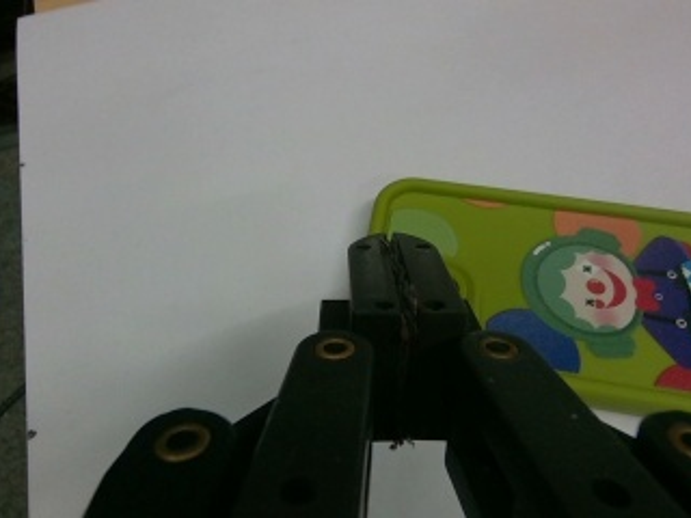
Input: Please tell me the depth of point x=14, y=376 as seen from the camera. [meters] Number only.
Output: 0.799
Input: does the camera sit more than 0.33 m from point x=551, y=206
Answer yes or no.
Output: No
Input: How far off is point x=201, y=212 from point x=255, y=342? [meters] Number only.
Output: 0.061
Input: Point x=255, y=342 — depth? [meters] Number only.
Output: 0.157
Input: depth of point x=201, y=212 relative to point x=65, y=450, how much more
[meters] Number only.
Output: 0.047
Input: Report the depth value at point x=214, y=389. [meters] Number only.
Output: 0.149
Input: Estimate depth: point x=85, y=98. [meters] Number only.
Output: 0.222
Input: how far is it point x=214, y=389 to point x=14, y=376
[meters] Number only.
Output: 0.855
